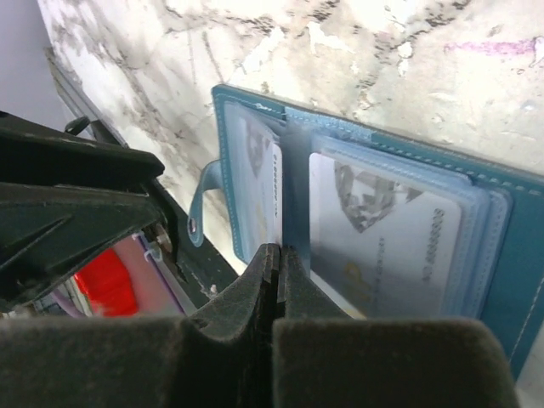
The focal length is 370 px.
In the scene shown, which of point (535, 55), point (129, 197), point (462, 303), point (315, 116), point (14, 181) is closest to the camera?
point (535, 55)

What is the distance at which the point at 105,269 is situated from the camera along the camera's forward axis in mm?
729

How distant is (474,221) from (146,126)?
270 millimetres

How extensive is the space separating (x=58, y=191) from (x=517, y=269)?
0.571 ft

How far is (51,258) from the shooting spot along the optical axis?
18.1cm

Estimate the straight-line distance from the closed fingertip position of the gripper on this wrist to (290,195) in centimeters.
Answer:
2.5

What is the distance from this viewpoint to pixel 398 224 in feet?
0.357

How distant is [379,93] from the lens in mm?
109

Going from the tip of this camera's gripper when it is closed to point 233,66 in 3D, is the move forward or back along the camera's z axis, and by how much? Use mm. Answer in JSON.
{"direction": "forward", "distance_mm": 19}

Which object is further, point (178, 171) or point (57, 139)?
point (178, 171)

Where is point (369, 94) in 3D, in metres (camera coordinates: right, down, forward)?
(0.030, -0.034, 0.112)

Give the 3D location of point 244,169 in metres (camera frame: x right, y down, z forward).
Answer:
(-0.013, -0.017, 0.180)

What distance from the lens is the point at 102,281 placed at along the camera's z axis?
72.0cm

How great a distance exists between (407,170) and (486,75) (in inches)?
1.22

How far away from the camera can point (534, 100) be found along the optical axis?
0.076m

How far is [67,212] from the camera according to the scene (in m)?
0.166

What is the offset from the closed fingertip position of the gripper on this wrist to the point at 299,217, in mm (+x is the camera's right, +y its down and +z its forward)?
(8, -14, 7)

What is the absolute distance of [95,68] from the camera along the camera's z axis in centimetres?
36.5

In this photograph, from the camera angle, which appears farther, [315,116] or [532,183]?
[315,116]

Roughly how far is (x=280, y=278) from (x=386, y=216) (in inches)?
1.47

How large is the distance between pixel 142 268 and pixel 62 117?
0.273 meters

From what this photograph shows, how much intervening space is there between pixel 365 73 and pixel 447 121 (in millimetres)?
30

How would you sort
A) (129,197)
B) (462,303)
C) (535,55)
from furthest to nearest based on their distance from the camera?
(129,197) → (462,303) → (535,55)

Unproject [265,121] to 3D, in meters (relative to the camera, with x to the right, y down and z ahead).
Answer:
(-0.003, -0.035, 0.157)

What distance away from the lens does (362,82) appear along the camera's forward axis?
0.369 ft

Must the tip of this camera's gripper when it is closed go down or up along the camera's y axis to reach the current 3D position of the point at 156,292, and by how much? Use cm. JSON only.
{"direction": "down", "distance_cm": 11.1}
